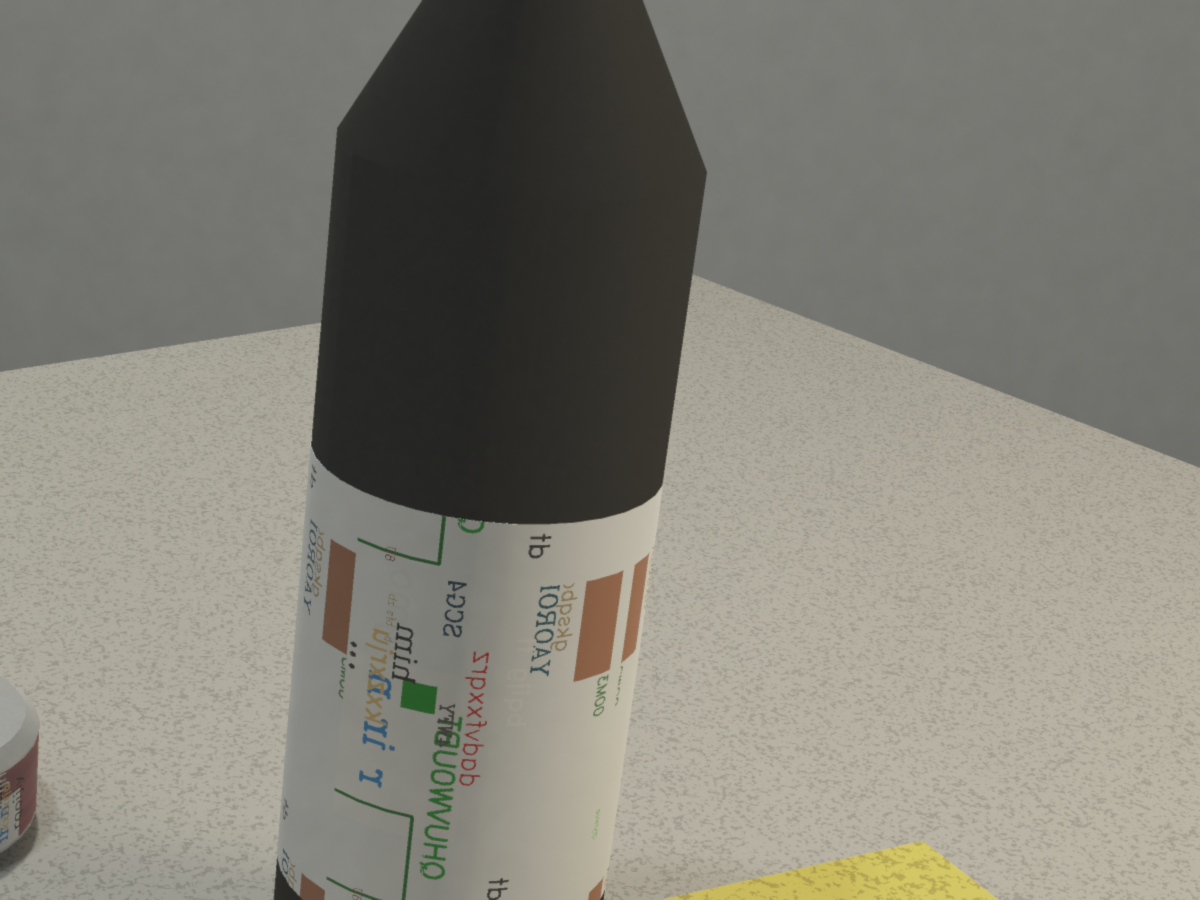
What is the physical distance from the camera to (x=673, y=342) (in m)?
0.521

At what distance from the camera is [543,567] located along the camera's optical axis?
0.514 metres

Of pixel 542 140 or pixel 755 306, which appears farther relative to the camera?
pixel 755 306

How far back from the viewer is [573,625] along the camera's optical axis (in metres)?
0.525

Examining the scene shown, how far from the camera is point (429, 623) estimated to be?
1.697ft

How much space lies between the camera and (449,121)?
0.486m

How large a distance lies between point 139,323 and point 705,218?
810mm

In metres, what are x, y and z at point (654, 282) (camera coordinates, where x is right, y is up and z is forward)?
(0.012, 0.038, 0.504)

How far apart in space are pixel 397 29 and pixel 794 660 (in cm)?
227.5

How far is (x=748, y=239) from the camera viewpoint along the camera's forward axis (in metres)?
3.099

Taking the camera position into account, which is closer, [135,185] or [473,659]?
[473,659]

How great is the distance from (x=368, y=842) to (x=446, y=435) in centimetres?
10.9

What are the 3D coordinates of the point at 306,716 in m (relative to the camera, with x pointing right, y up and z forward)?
(-0.073, -0.066, 0.548)

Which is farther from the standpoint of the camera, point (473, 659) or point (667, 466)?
point (667, 466)

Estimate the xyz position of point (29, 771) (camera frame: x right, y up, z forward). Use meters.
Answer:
(-0.164, -0.093, 0.636)

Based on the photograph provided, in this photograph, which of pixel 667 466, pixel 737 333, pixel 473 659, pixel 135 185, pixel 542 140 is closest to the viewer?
pixel 542 140

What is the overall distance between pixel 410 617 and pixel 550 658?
1.38 inches

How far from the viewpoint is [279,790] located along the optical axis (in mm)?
689

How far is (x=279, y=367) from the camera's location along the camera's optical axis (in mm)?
1067

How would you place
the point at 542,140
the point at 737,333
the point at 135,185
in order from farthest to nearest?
the point at 135,185, the point at 737,333, the point at 542,140

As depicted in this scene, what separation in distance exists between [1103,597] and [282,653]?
0.352 meters

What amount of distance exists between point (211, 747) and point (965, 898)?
247 mm

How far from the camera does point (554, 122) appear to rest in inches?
19.05
